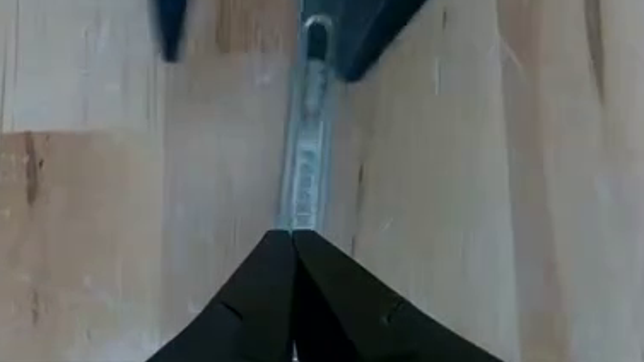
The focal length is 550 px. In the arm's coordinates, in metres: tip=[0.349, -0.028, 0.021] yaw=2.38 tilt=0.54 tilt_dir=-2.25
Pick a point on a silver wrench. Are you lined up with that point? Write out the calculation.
Silver wrench: pixel (301, 156)
Going straight down, the gripper lands at: (293, 257)
Gap right in the image ~ 0.003 m
Gap up in the image ~ 0.026 m
Image right, in the arm's axes = (cos(yaw), sin(yaw)) = (cos(2.38), sin(2.38)) = (-0.724, 0.690)
Image up, in the arm's axes = (-sin(yaw), cos(yaw)) = (-0.690, -0.724)
Move = gap right * image right + gap up * image up = 0.003 * (-0.724, 0.690) + 0.026 * (-0.690, -0.724) = (-0.020, -0.017) m
Target = tip + move = (0.349, -0.028) + (-0.020, -0.017) = (0.329, -0.045) m
Distance to move = sqrt((-0.020)**2 + (-0.017)**2) = 0.026 m
Lined up (within 0.02 m)? 0.026 >= 0.02, so no
